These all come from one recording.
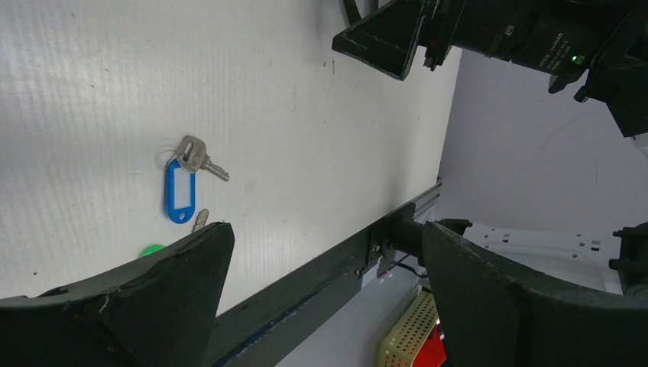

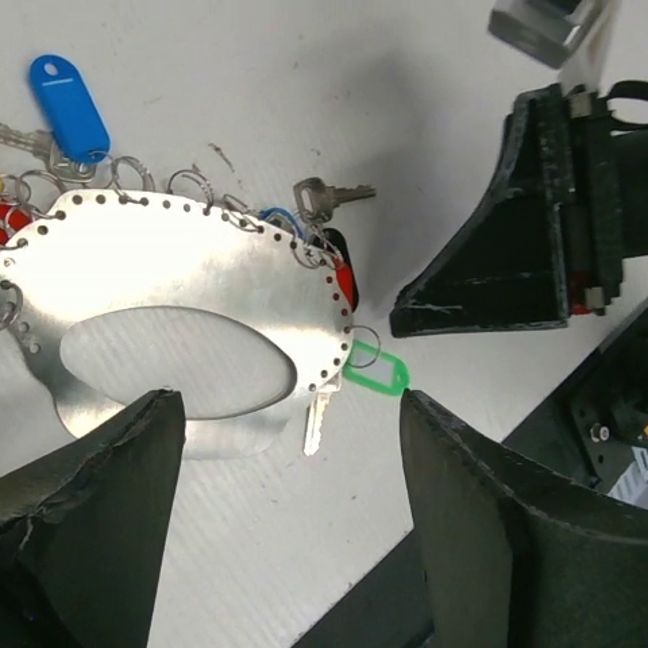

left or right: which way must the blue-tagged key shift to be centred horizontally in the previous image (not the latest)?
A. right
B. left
A

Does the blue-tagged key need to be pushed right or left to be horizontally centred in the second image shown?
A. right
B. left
A

